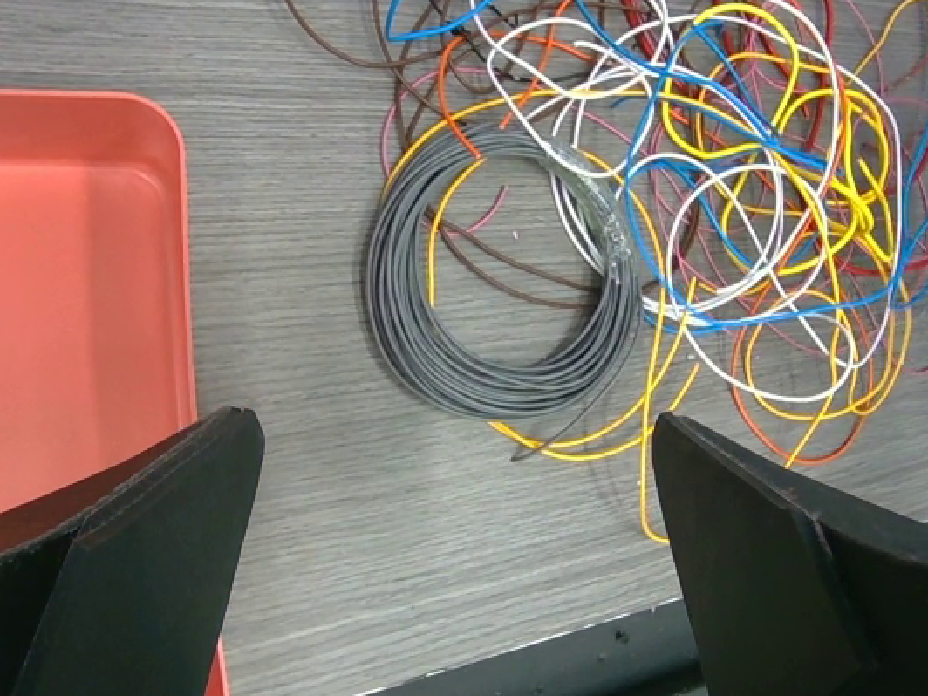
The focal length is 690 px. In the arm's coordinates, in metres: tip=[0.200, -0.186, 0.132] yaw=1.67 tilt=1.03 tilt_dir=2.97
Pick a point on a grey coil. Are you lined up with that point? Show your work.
Grey coil: at (456, 379)
Spot straight below the gripper: (331, 423)
Error right in the image ~ 0.046 m
Error up in the image ~ 0.017 m
Image right, in the arm's axes = (cos(yaw), sin(yaw)) = (cos(1.67), sin(1.67)) = (-0.099, 0.995)
Image up, in the arm's axes = (-sin(yaw), cos(yaw)) = (-0.995, -0.099)
Move = error right * image right + error up * image up = 0.046 * (-0.099, 0.995) + 0.017 * (-0.995, -0.099) = (-0.021, 0.044) m
Target = tip + move = (0.200, -0.186) + (-0.021, 0.044) = (0.179, -0.142) m
Length of the move = sqrt((-0.021)**2 + 0.044**2) = 0.049 m
Lined up (within 0.02 m)? 0.049 >= 0.02, so no
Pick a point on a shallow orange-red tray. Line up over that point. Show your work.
Shallow orange-red tray: at (53, 356)
Spot straight below the gripper: (331, 423)
Error right in the image ~ -0.091 m
Error up in the image ~ 0.022 m
Image right, in the arm's axes = (cos(yaw), sin(yaw)) = (cos(1.67), sin(1.67)) = (-0.099, 0.995)
Image up, in the arm's axes = (-sin(yaw), cos(yaw)) = (-0.995, -0.099)
Move = error right * image right + error up * image up = -0.091 * (-0.099, 0.995) + 0.022 * (-0.995, -0.099) = (-0.013, -0.093) m
Target = tip + move = (0.200, -0.186) + (-0.013, -0.093) = (0.187, -0.279) m
Length of the move = sqrt((-0.013)**2 + (-0.093)**2) = 0.094 m
Lined up to begin with (within 0.02 m)? 0.094 >= 0.02, so no
